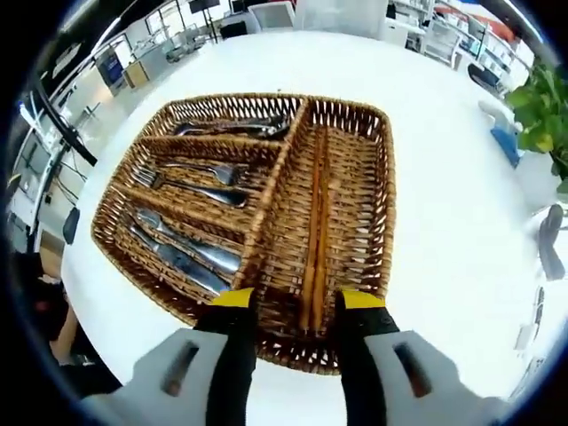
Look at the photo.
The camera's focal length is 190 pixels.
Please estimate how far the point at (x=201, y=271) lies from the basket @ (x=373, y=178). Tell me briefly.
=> approx 20.5 cm
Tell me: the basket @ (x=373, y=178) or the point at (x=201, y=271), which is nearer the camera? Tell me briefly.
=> The point at (x=201, y=271), by the look of it.
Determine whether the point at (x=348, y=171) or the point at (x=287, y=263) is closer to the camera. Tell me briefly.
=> Should be the point at (x=287, y=263).
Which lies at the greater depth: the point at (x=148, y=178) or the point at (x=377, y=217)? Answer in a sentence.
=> The point at (x=148, y=178) is the farther one.
